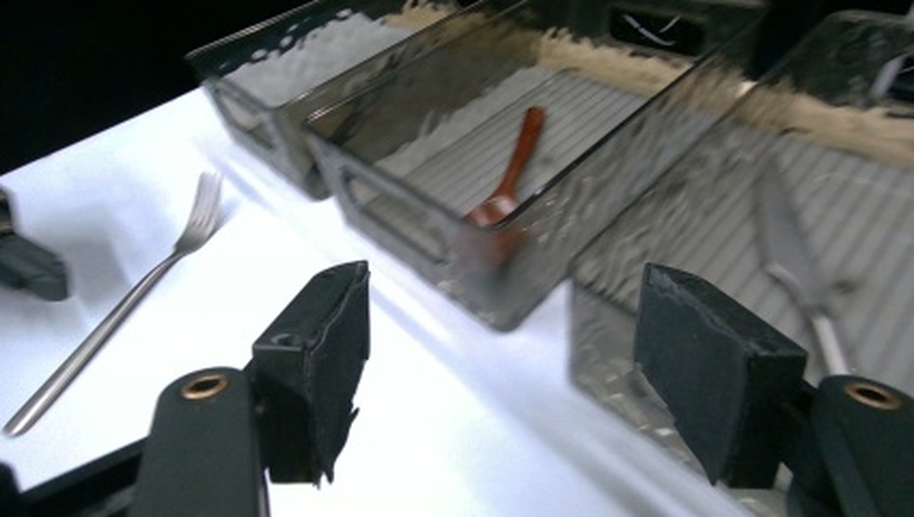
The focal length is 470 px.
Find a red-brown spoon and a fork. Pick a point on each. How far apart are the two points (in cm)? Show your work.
Red-brown spoon: pixel (514, 171), depth ≈ 31.4 cm
Fork: pixel (119, 313), depth ≈ 29.1 cm
Gap in the image plane ≈ 26.6 cm
Depth gap = 31.4 − 29.1 = 2.3 cm
Total distance = √(gap in the image plane² + depth gap²) = √(26.6² + 2.3²) = 26.7 cm
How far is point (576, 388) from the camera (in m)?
0.21
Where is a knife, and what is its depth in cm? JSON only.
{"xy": [792, 259], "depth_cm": 24.5}
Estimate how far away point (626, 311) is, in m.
0.15
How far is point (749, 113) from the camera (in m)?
0.24
